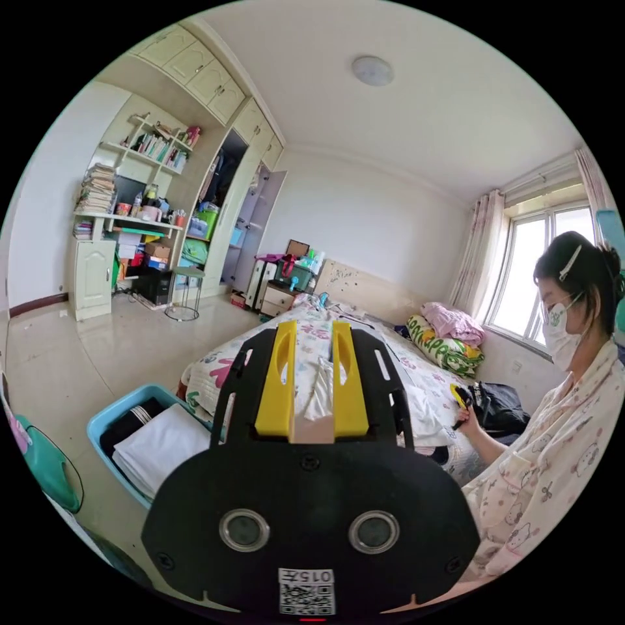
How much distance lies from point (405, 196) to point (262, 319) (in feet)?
11.286

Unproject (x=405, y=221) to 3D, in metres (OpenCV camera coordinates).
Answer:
(1.679, -1.769, 2.827)

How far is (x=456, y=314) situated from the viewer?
2.011 metres

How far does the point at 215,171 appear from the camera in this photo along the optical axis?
1933 mm

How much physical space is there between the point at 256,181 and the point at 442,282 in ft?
13.313

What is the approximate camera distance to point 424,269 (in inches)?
114.76

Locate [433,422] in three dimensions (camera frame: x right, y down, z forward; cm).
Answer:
(59.1, 50.9, 70.5)

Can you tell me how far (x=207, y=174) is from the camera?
1799mm

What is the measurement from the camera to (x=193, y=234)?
86.68 inches

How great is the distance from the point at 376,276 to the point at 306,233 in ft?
4.977

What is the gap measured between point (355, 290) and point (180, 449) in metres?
3.163

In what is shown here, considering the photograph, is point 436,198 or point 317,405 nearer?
point 317,405

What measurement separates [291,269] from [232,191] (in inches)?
67.20

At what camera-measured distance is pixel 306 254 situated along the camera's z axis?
3238 millimetres

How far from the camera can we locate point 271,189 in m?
3.116

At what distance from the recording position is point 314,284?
317.9cm

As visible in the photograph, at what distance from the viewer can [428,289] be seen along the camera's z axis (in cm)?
295.4

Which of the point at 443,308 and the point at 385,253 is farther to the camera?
the point at 385,253

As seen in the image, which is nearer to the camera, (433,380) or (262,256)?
(433,380)

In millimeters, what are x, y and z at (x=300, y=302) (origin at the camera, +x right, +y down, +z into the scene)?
(-200, -239, 2693)

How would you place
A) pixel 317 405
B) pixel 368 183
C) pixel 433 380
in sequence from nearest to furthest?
1. pixel 317 405
2. pixel 433 380
3. pixel 368 183

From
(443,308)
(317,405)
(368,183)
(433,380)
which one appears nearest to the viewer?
(317,405)

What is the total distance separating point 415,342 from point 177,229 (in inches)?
147.09
